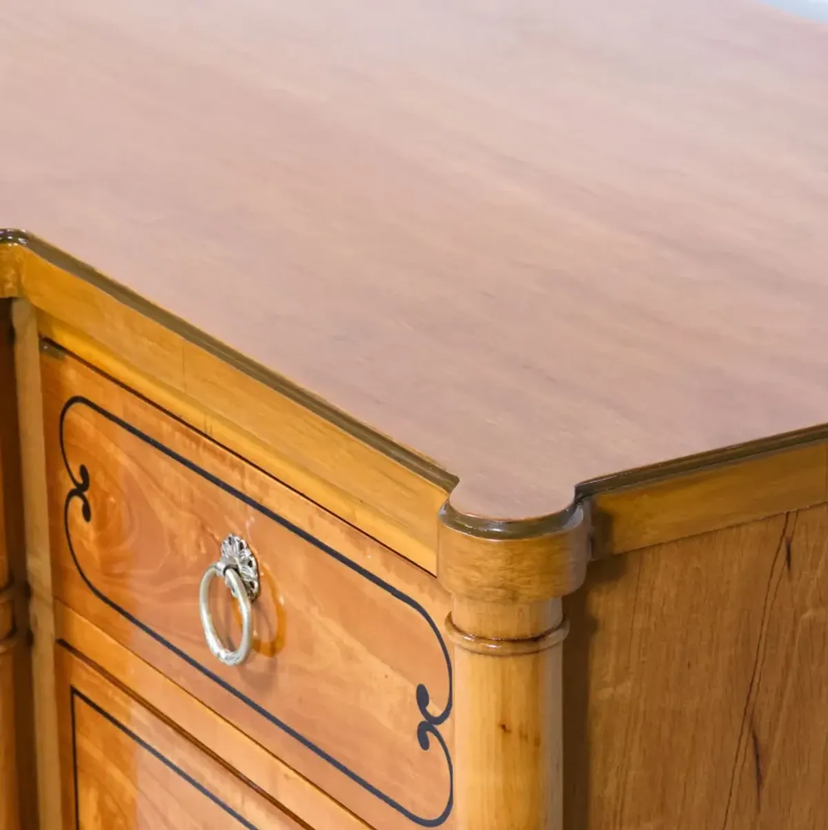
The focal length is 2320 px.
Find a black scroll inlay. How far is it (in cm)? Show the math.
Pixel: (398, 594)
Edges: (60, 425), (451, 777)
Apparent span = √((451 − 60)² + (777 − 425)²) = 526 px
Actual span ≈ 28.4 cm
Distance = focal length × actual span / apparent span = 2320 × 28.4 / 526 = 125.3 cm
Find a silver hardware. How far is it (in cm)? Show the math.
Pixel: (240, 588)
Edges: (226, 665), (234, 535)
Apparent span = √((234 − 226)² + (665 − 535)²) = 130 px
Actual span ≈ 7.1 cm
Distance = focal length × actual span / apparent span = 2320 × 7.1 / 130 = 126.7 cm
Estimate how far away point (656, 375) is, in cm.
116.8
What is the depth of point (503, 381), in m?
1.159
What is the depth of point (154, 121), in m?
1.542
